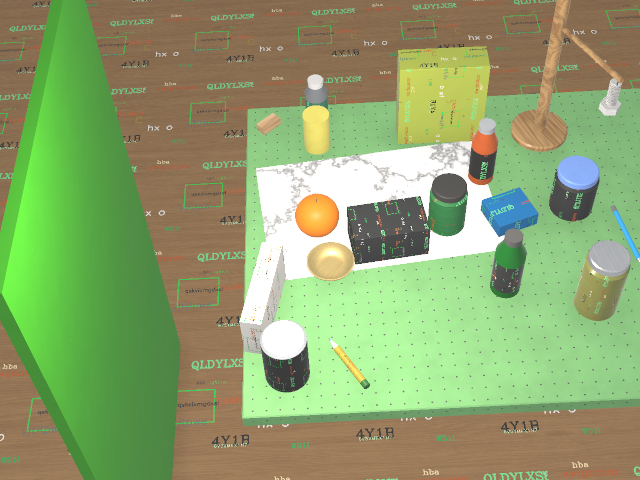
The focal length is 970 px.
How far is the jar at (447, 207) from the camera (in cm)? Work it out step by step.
Actual span ≈ 11.7 cm
Endpoints: (444, 235), (451, 173)
Span in pixels = √((451 − 444)² + (235 − 173)²) = 62 px
Depth = focal length × actual span / span in pixels = 970 × 11.7 / 62 = 183.0 cm
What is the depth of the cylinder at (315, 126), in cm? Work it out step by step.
Actual span ≈ 9.7 cm
Endpoints: (314, 105), (318, 154)
Span in pixels = √((318 − 314)² + (154 − 105)²) = 49 px
Depth = focal length × actual span / span in pixels = 970 × 9.7 / 49 = 192.0 cm
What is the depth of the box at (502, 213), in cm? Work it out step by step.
Actual span ≈ 8.6 cm
Endpoints: (487, 219), (531, 204)
Span in pixels = √((531 − 487)² + (219 − 204)²) = 46 px
Depth = focal length × actual span / span in pixels = 970 × 8.6 / 46 = 181.3 cm
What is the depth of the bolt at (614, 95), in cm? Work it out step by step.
Actual span ≈ 5.9 cm
Endpoints: (606, 114), (620, 83)
Span in pixels = √((620 − 606)² + (114 − 83)²) = 34 px
Depth = focal length × actual span / span in pixels = 970 × 5.9 / 34 = 168.3 cm
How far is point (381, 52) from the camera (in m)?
3.458
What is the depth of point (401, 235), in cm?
170.1
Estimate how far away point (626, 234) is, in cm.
175.6
